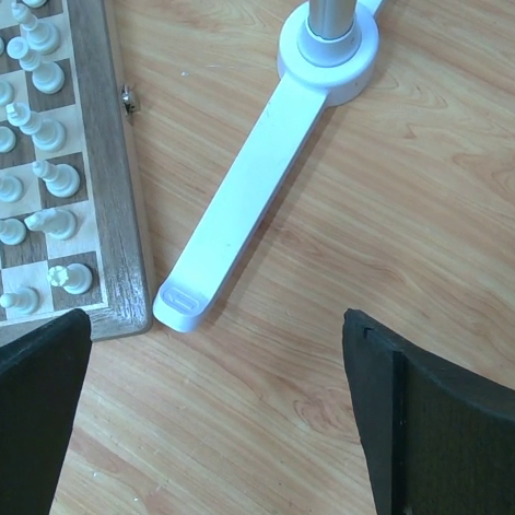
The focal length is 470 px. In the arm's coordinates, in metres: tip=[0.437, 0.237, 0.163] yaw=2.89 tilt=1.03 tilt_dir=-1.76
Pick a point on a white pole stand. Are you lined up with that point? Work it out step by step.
White pole stand: at (324, 66)
Where the gripper would land if lowered straight down: (250, 327)
Error right in the image ≈ 0.045 m
Error up in the image ≈ 0.146 m
Image right, in the arm's axes = (cos(yaw), sin(yaw)) = (cos(2.89), sin(2.89)) = (-0.969, 0.249)
Image up, in the arm's axes = (-sin(yaw), cos(yaw)) = (-0.249, -0.969)
Move = error right × image right + error up × image up = 0.045 × (-0.969, 0.249) + 0.146 × (-0.249, -0.969) = (-0.080, -0.130) m
Target = tip + move = (0.437, 0.237) + (-0.080, -0.130) = (0.357, 0.107) m
Length of the move = √((-0.080)² + (-0.130)²) = 0.153 m
Lined up (within 0.02 m)? 0.153 ≥ 0.02, so no
